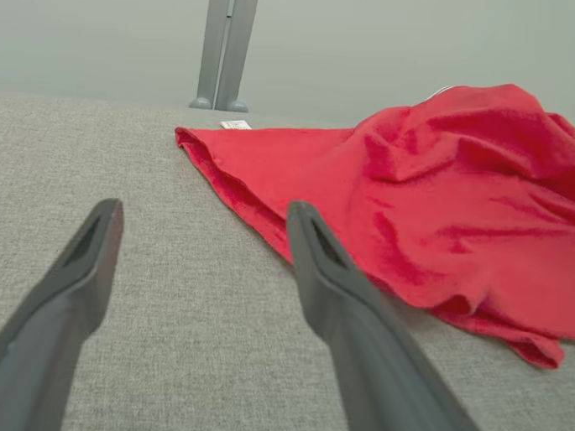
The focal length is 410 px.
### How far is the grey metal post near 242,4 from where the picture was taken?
Close to 634mm.

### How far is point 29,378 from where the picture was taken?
Close to 57mm.

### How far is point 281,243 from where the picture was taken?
Close to 241mm.

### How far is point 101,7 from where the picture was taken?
Close to 568mm.

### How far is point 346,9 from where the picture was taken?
Close to 688mm.

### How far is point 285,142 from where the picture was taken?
Close to 333mm.

